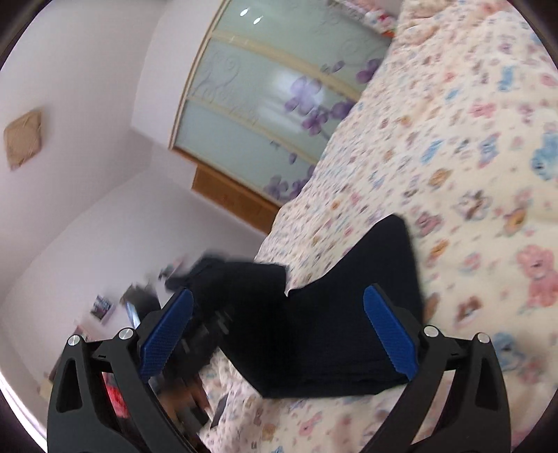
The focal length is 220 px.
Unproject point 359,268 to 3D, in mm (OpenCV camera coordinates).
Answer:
(102, 54, 259)

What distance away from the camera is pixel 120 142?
2.498 m

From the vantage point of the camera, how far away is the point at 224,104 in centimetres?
210.8

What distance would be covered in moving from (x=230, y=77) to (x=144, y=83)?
1.377 m

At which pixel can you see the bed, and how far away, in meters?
[453, 146], 0.202 meters

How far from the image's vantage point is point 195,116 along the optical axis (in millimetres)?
2279

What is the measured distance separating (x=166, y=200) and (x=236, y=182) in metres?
1.567

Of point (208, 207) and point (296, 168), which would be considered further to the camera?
point (208, 207)

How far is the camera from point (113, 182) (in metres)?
2.834

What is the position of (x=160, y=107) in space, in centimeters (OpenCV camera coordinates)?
(-158.9, -159.8, 223.5)

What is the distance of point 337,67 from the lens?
1.588 meters

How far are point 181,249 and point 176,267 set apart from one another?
1.051 ft

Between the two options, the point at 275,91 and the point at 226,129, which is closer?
the point at 275,91

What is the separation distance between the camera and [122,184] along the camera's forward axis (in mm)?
3074

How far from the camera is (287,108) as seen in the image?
1993mm

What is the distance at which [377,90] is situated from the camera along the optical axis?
28.33 inches

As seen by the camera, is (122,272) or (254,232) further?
(254,232)

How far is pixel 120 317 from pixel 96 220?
158.7 centimetres
